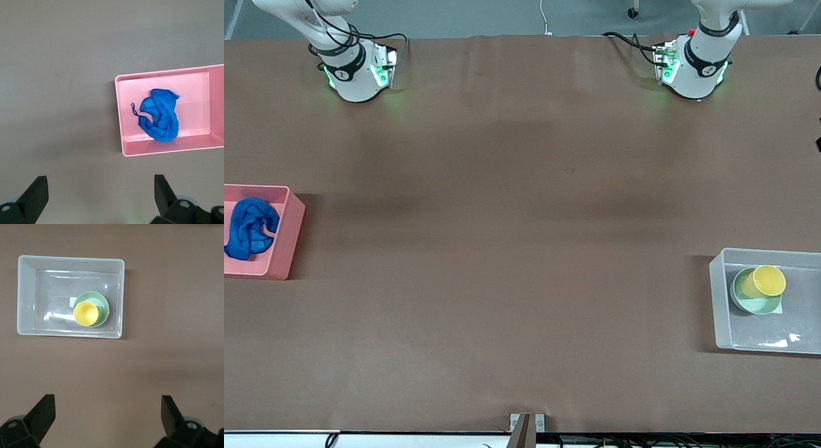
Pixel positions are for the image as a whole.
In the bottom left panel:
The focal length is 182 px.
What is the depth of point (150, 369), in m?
0.66
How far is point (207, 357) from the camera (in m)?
0.66
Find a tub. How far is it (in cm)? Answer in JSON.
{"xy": [25, 294], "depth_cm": 58.6}
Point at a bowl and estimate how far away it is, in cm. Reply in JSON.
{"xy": [102, 303], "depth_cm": 62.8}
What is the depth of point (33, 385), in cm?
65.5
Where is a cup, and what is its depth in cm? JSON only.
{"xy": [85, 313], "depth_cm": 58.2}
